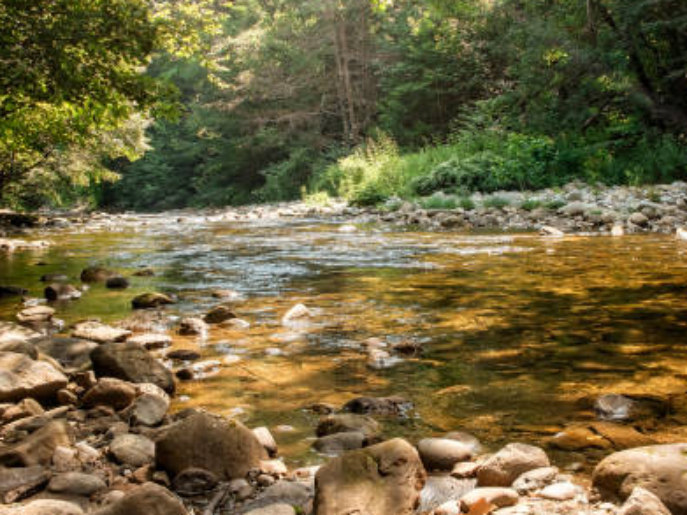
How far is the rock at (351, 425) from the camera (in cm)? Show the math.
Edge pixels: (316, 424), (381, 429)
Physical size ≈ 29.3 cm
Apparent size = √((381 - 316)² + (429 - 424)²) = 65 px
Focal length ≈ 630 px
Depth = focal length · physical size / apparent size = 630 · 29.3 / 65 = 284.0 cm
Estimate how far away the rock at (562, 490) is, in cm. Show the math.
Edge pixels: (537, 492), (582, 492)
Physical size ≈ 15.7 cm
Apparent size = 582 - 537 = 45 px
Depth = focal length · physical size / apparent size = 630 · 15.7 / 45 = 219.8 cm
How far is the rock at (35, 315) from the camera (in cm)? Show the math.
Edge pixels: (15, 316), (55, 312)
Physical size ≈ 34.9 cm
Apparent size = √((55 - 15)² + (316 - 312)²) = 40 px
Depth = focal length · physical size / apparent size = 630 · 34.9 / 40 = 549.7 cm
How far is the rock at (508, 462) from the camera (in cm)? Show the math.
Edge pixels: (477, 483), (543, 449)
Physical size ≈ 27.8 cm
Apparent size = √((543 - 477)² + (483 - 449)²) = 74 px
Depth = focal length · physical size / apparent size = 630 · 27.8 / 74 = 236.7 cm
